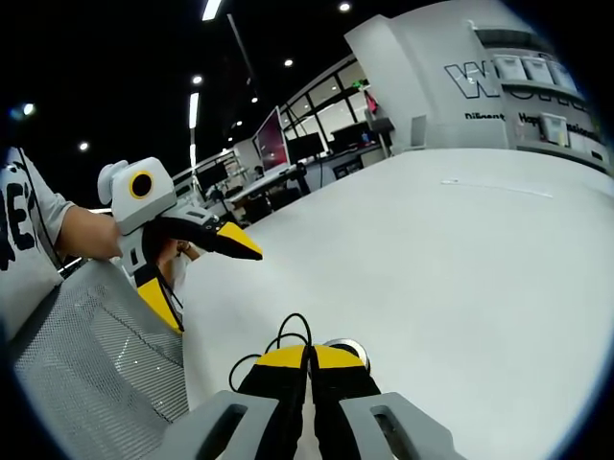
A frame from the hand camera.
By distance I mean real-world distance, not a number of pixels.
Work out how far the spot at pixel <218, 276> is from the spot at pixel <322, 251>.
Somewhere around 8.5 in.

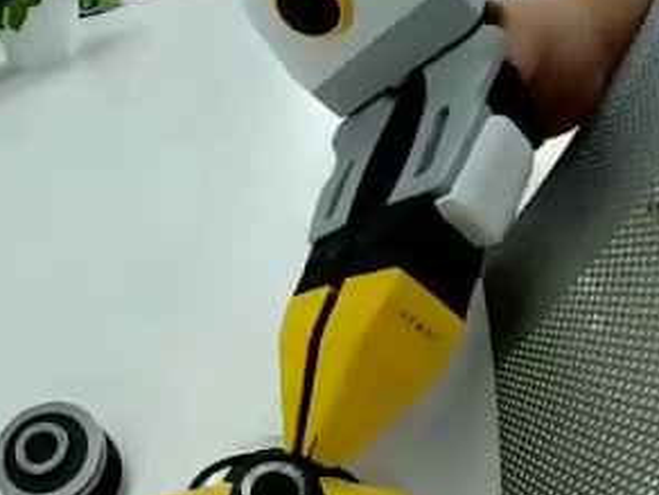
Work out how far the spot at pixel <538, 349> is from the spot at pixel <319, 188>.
Somewhere around 6.2 in.

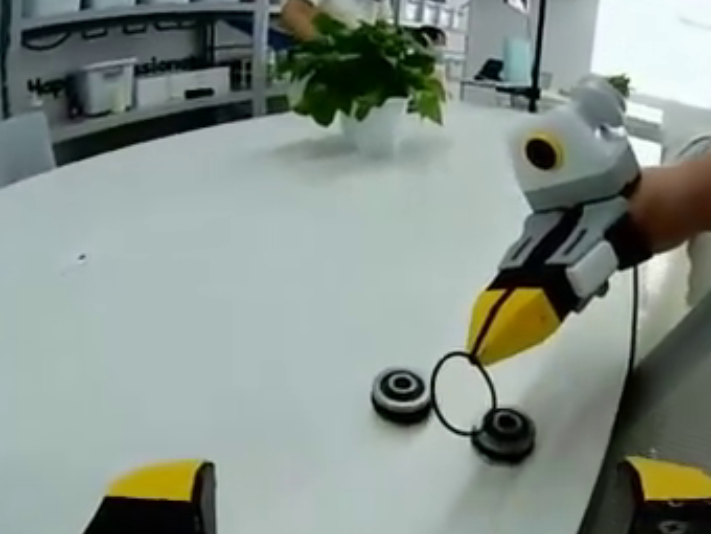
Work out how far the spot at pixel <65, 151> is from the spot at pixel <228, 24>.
Somewhere around 55.0 in.

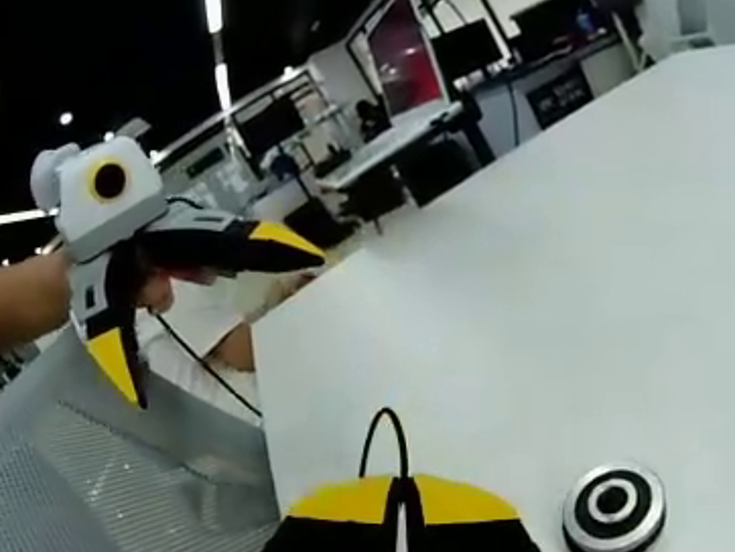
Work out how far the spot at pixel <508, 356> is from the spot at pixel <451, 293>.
Somewhere around 5.0 in.

